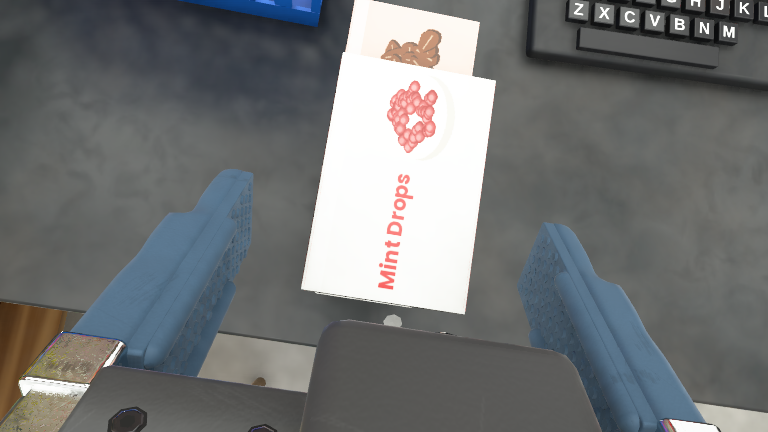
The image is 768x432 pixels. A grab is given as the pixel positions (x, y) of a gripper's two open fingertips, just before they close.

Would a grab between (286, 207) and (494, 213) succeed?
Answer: Yes

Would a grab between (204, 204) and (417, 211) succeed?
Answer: No

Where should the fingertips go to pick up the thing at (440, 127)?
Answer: [[298, 177], [486, 209]]

